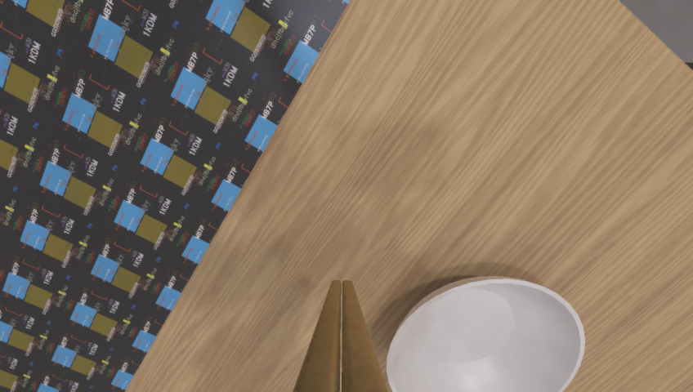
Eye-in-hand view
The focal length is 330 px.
**What's the depth to the bowl at (487, 340)? Answer in a sentence.**
The z-distance from the camera to the bowl at (487, 340) is 0.258 m.

**What depth would a depth sensor at the camera report for the point at (545, 379)? Answer in a sentence.**
The z-distance from the camera to the point at (545, 379) is 0.242 m.

**I'd like the distance from the camera to the point at (223, 215). Answer in a sentence.**
The image puts the point at (223, 215) at a depth of 1.052 m.

**What's the distance to the point at (206, 340) from the camera position? Answer in a sentence.**
From the lens, the point at (206, 340) is about 0.259 m away.

**Which is the far one, the point at (56, 40) or the point at (57, 358)? Answer in a sentence.**
Of the point at (56, 40) and the point at (57, 358), the camera is farther from the point at (57, 358).

